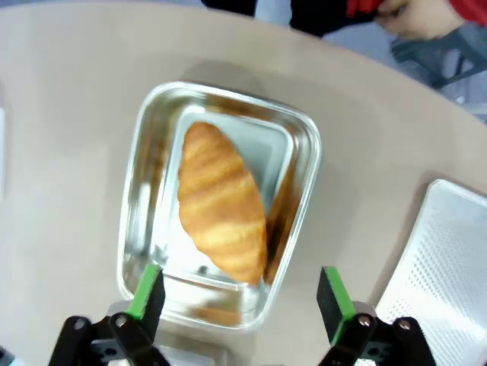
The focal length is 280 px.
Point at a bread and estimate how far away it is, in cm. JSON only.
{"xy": [222, 216], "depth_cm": 19.8}
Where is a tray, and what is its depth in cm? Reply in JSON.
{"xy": [276, 139], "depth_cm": 22.6}
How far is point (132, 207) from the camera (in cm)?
19.8
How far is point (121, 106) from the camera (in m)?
0.225
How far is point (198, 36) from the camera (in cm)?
20.9
